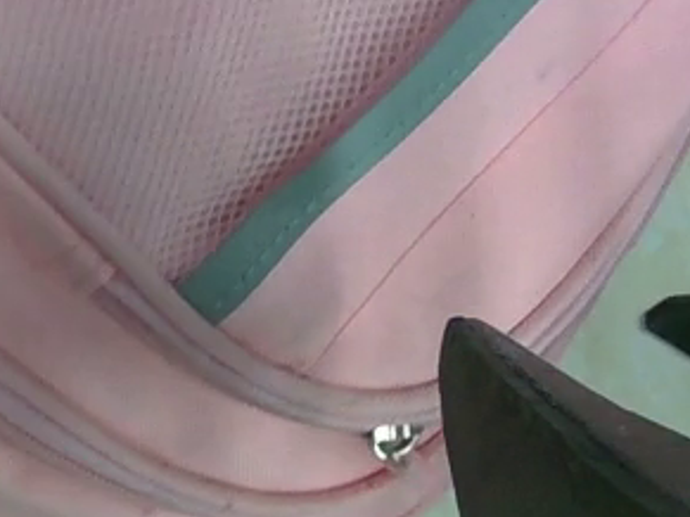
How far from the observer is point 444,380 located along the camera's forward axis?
0.152 m

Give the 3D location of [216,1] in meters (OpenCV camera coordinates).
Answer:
(-0.023, -0.046, 0.180)

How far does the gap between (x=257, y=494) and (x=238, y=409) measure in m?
0.023

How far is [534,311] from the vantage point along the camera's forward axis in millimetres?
208

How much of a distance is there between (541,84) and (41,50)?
0.096 meters

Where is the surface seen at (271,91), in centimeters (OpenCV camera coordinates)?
(-1.4, -3.1, 18.7)

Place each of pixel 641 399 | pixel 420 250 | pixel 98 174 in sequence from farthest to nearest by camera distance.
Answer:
1. pixel 641 399
2. pixel 420 250
3. pixel 98 174

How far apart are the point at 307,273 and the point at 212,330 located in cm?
2.0

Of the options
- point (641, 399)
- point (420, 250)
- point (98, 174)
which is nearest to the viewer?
point (98, 174)

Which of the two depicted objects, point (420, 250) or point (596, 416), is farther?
point (420, 250)

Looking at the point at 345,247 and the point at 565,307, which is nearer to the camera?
the point at 345,247

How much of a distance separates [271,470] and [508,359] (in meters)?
0.082

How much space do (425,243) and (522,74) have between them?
0.038 m

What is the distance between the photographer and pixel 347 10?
19.3 centimetres

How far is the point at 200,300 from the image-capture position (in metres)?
0.174

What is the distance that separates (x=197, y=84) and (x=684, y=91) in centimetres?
10.5

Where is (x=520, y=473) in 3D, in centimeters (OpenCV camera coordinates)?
(1.9, 2.3, 11.8)

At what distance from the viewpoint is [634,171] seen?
8.55 inches

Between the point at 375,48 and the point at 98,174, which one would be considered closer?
the point at 98,174

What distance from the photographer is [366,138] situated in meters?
0.183

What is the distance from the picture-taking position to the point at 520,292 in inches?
8.05

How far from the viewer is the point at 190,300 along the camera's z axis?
0.568 feet

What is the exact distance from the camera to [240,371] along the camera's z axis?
0.178 meters
